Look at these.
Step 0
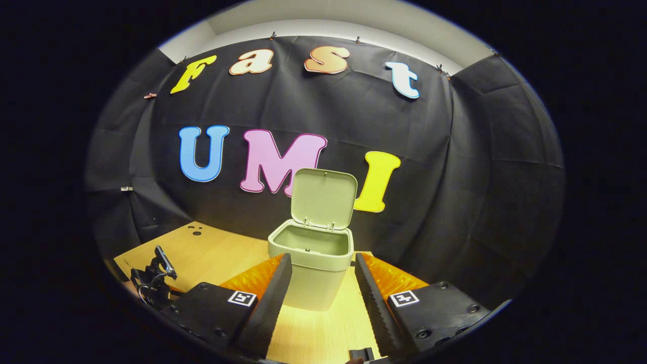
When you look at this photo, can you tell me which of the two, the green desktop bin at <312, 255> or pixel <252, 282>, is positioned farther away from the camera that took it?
The green desktop bin at <312, 255>
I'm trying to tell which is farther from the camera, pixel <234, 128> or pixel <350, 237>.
Pixel <234, 128>
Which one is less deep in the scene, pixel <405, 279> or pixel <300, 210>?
Pixel <405, 279>
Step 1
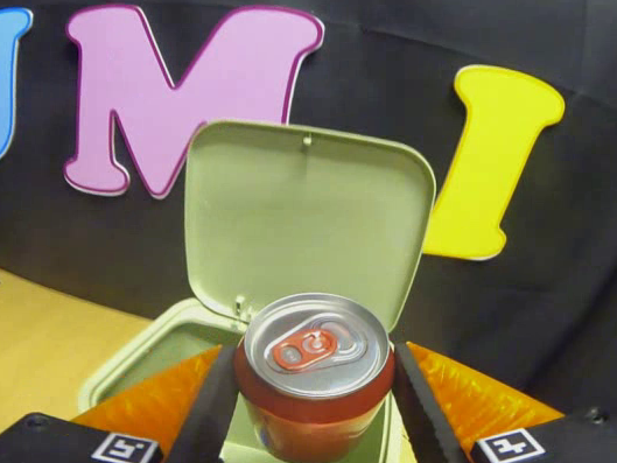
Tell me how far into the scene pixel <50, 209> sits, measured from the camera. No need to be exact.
20 in
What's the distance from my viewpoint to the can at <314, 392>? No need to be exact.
4 in
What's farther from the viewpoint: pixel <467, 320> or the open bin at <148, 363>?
Pixel <467, 320>
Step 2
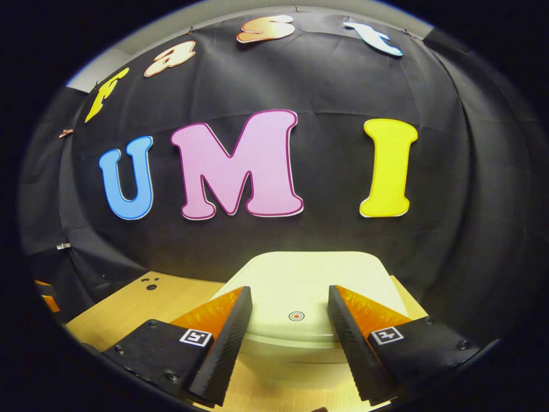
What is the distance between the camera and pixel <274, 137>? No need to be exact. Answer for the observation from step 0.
24 in
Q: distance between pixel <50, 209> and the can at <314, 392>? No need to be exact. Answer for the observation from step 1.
24 in
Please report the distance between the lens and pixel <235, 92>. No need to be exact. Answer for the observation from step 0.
21 in
